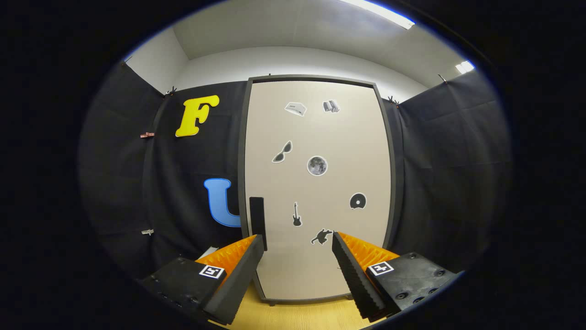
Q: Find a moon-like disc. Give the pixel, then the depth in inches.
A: 317,165, 12.8in
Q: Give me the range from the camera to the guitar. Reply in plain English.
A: The guitar appears at a camera distance of 12.4in.
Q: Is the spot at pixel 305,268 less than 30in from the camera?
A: yes
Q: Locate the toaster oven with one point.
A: I can't tell, because I don't see any toaster oven.
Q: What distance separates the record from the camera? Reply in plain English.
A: The distance between the camera and the record comes out to 12.7in.
